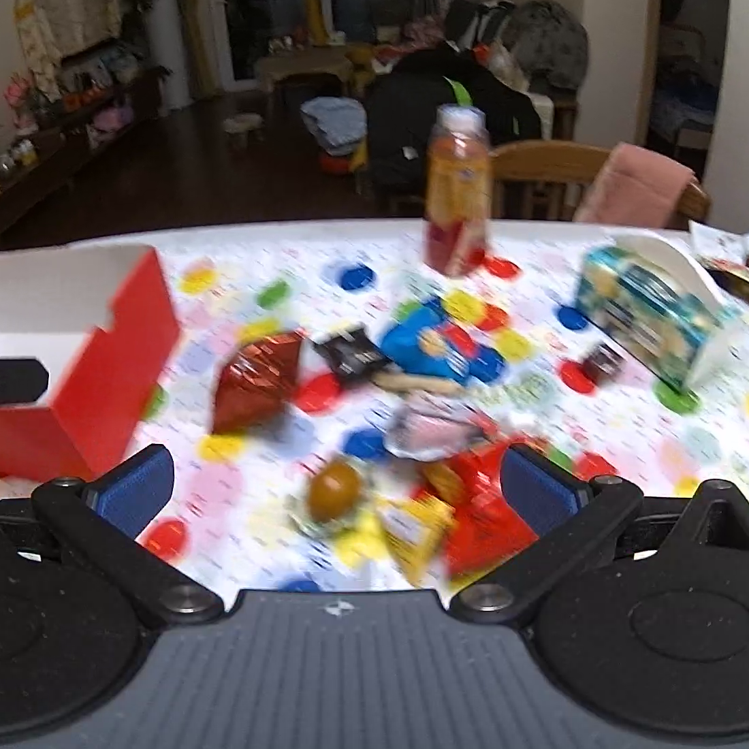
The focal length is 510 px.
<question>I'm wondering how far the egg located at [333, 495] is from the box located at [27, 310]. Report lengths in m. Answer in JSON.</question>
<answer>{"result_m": 0.434}</answer>
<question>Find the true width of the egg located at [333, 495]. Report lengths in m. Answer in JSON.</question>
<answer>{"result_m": 0.046}</answer>
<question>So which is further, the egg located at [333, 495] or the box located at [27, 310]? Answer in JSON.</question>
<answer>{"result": "box"}</answer>
